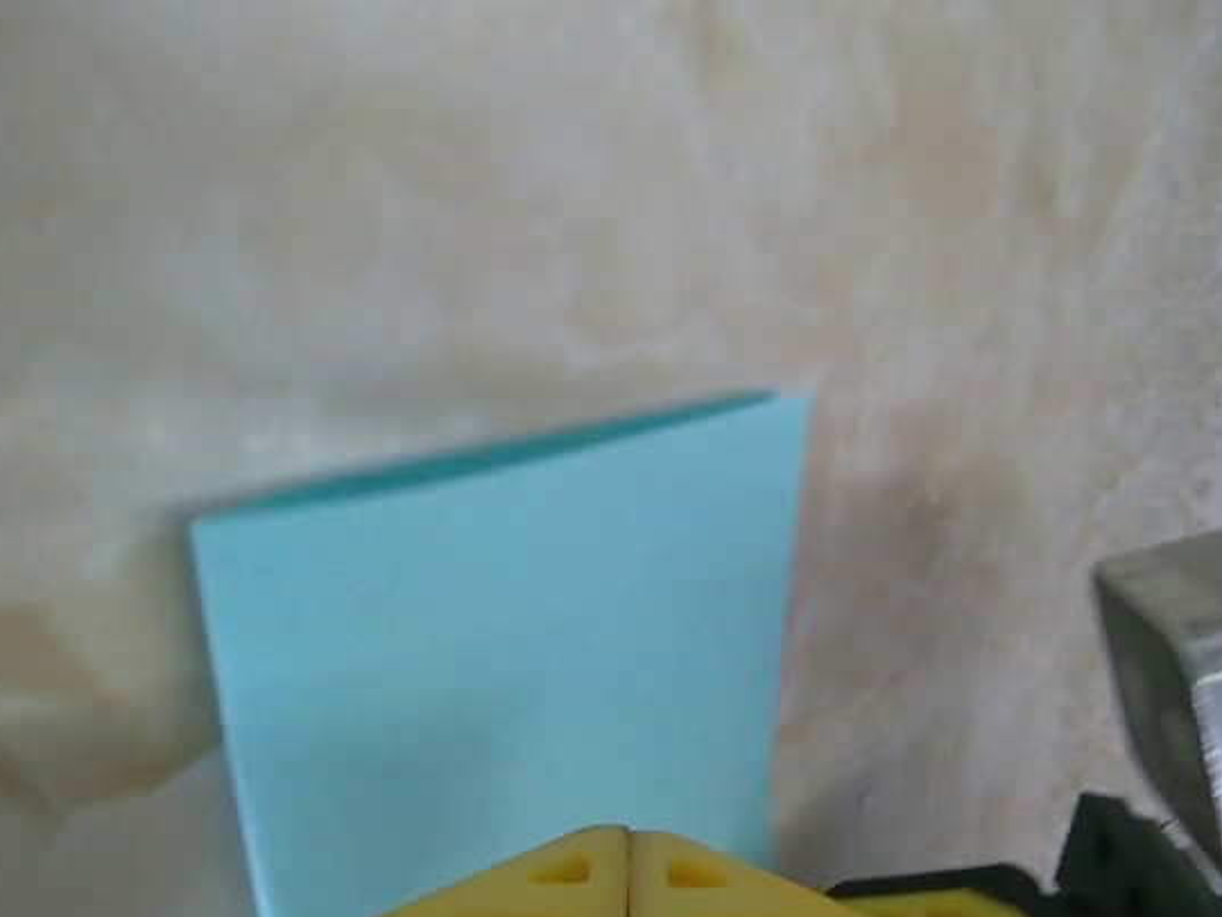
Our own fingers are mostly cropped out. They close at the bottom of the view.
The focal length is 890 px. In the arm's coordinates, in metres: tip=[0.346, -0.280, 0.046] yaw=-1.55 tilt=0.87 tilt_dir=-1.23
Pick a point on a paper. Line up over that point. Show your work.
Paper: pixel (487, 650)
Where the gripper would land: (451, 786)
Error right in the picture: about 0.006 m
Error up in the picture: about 0.017 m
Picture right, in the arm's axes = (cos(yaw), sin(yaw)) = (cos(-1.55), sin(-1.55)) = (0.021, -1.000)
Picture up, in the arm's axes = (-sin(yaw), cos(yaw)) = (1.000, 0.021)
Move = error right * picture right + error up * picture up = 0.006 * (0.021, -1.000) + 0.017 * (1.000, 0.021) = (0.017, -0.006) m
Goal = tip + move = (0.346, -0.280) + (0.017, -0.006) = (0.363, -0.286) m
Length of the move = sqrt(0.017^2 + (-0.006)^2) = 0.018 m
Lined up before the move (within 0.02 m)? 0.018 < 0.02, so yes
